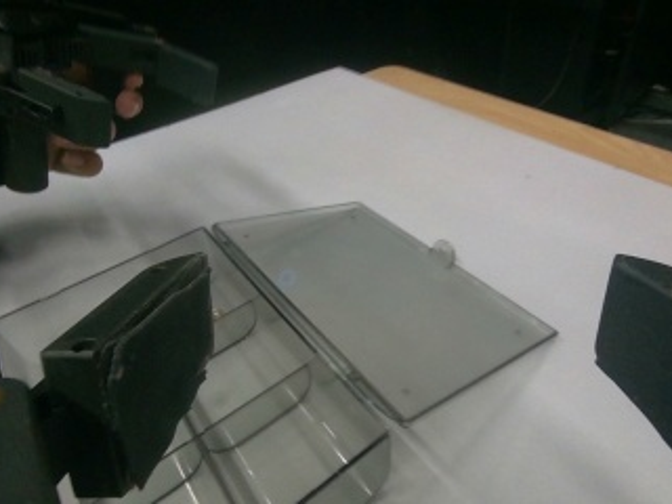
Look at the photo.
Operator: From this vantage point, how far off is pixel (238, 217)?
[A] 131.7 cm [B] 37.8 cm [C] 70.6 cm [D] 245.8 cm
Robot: B
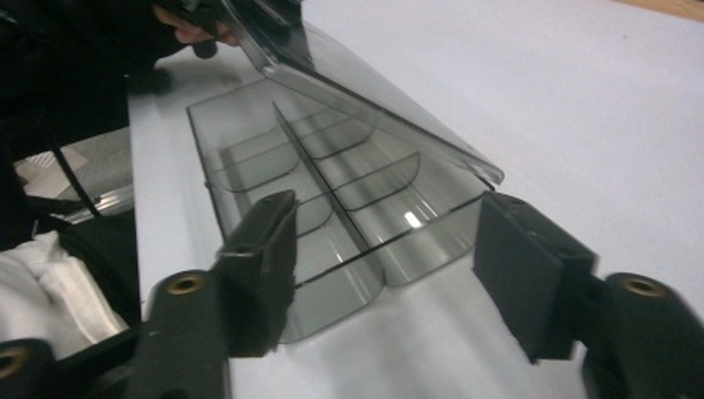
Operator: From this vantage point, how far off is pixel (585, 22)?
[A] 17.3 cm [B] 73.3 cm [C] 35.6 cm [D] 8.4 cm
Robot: C
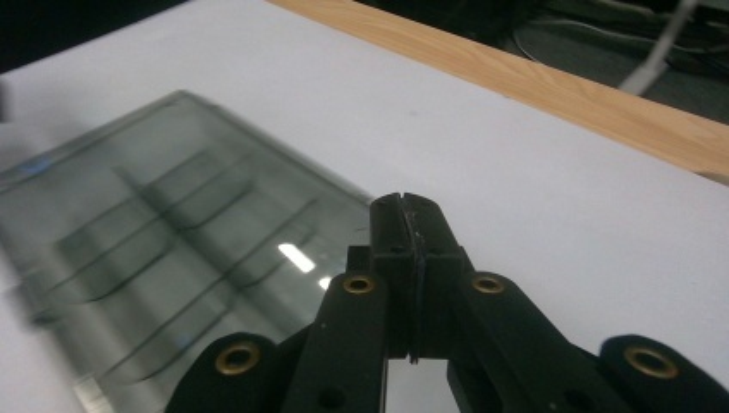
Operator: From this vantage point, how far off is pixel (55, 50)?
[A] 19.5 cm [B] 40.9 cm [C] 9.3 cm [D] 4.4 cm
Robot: B
